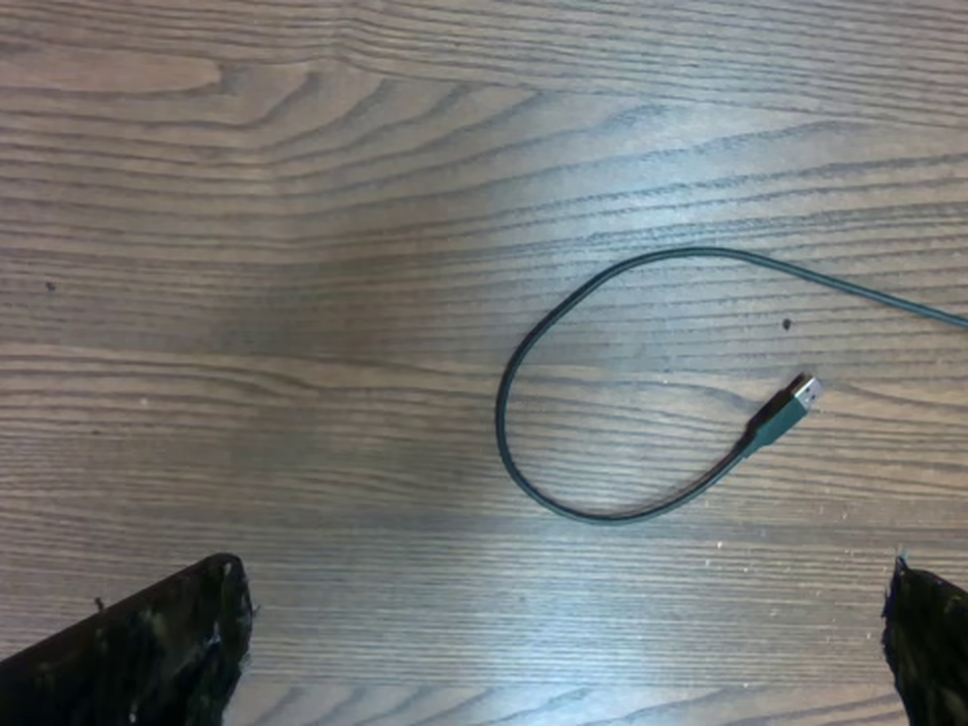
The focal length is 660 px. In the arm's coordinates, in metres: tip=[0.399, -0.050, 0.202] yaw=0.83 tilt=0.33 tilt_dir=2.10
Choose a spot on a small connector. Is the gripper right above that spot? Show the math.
Small connector: at (793, 400)
Going straight down, the gripper lands at: (530, 373)
Offset right in the image ≈ 0.124 m
Offset up in the image ≈ -0.014 m
Image right, in the arm's axes = (cos(yaw), sin(yaw)) = (cos(0.83), sin(0.83)) = (0.675, 0.738)
Image up, in the arm's axes = (-sin(yaw), cos(yaw)) = (-0.738, 0.675)
Move = offset right * image right + offset up * image up = 0.124 * (0.675, 0.738) + (-0.014) * (-0.738, 0.675) = (0.094, 0.082) m
Target = tip + move = (0.399, -0.050) + (0.094, 0.082) = (0.493, 0.032) m
Distance to move = sqrt(0.094^2 + 0.082^2) = 0.125 m
Lined up (within 0.02 m)? 0.125 >= 0.02, so no
